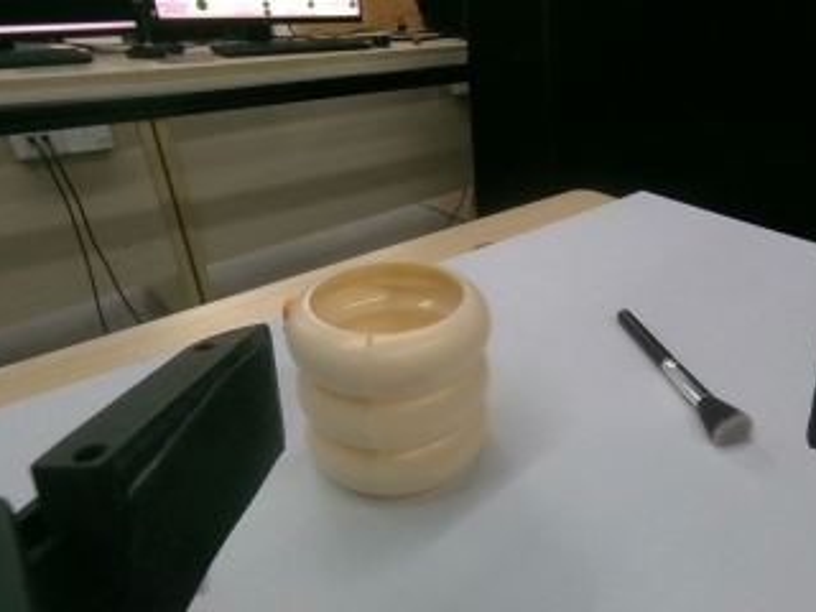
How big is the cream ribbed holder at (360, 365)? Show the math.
True span ~ 12.5 cm
Opposite edges: (386, 263), (386, 493)
Span in pixels = 493 - 263 = 230 px
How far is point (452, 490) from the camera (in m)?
0.297
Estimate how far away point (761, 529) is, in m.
0.279
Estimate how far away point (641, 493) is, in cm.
29.8
